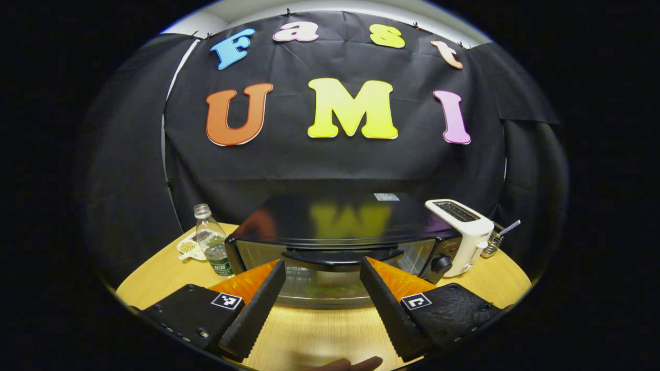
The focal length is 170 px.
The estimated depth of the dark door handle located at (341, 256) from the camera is 153mm.
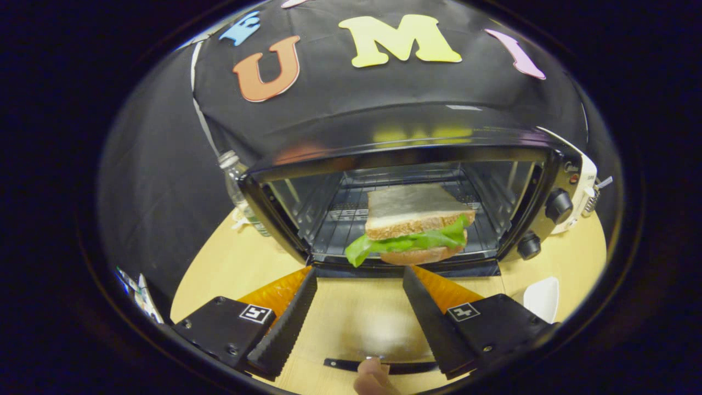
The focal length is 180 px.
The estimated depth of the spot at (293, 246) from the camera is 211mm.
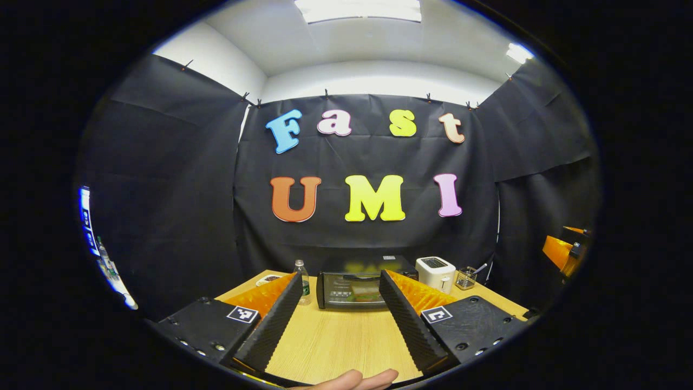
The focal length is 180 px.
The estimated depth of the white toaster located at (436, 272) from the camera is 483mm.
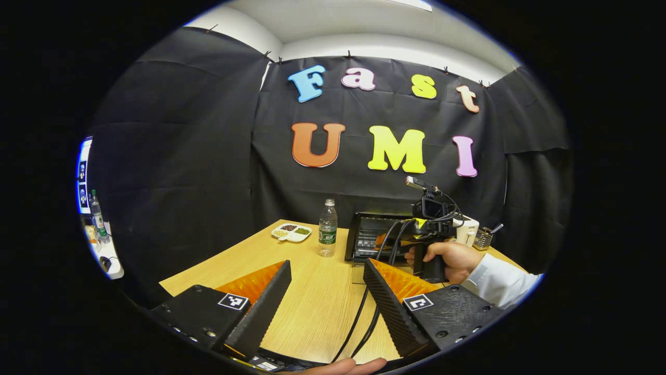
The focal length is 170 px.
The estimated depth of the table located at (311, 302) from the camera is 286mm.
